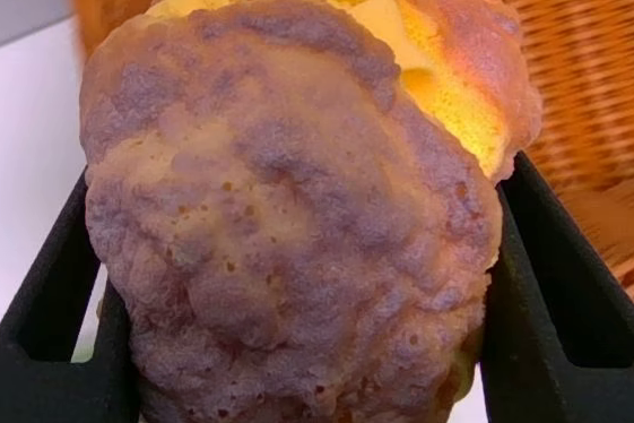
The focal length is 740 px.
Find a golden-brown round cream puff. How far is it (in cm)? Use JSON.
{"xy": [296, 208], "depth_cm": 8.2}
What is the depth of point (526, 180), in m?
0.109
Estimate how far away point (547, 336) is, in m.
0.085
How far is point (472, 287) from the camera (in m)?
0.090
